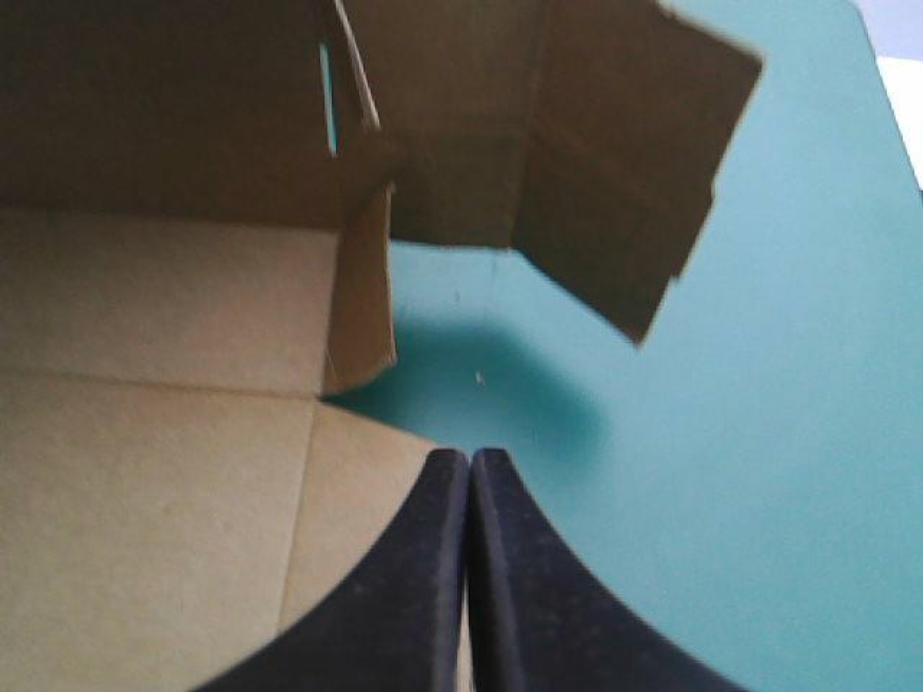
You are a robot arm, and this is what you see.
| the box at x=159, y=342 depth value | 42 cm |
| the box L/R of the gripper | left |
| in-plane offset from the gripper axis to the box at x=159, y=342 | left by 18 cm, down by 9 cm |
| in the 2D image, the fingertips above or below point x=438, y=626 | above |
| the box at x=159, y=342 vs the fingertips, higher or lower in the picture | higher |
